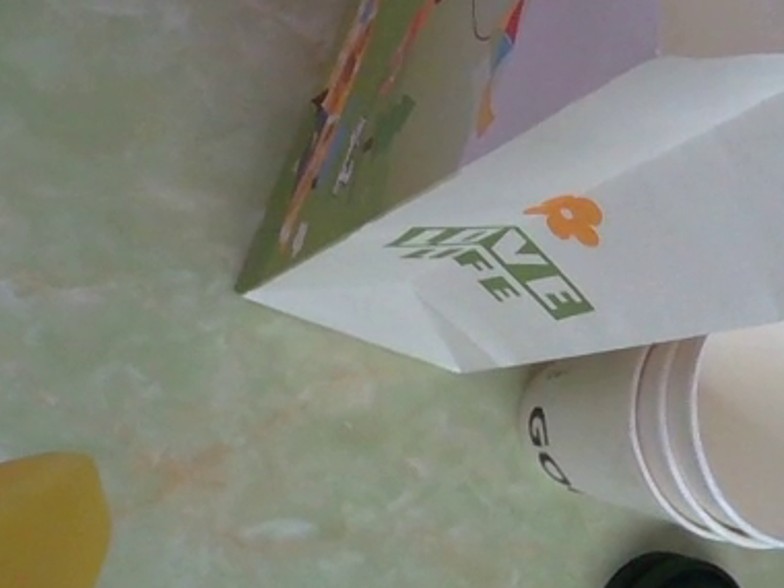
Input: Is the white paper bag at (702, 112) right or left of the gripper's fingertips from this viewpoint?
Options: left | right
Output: right
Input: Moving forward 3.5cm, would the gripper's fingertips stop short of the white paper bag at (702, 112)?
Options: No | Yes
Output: Yes
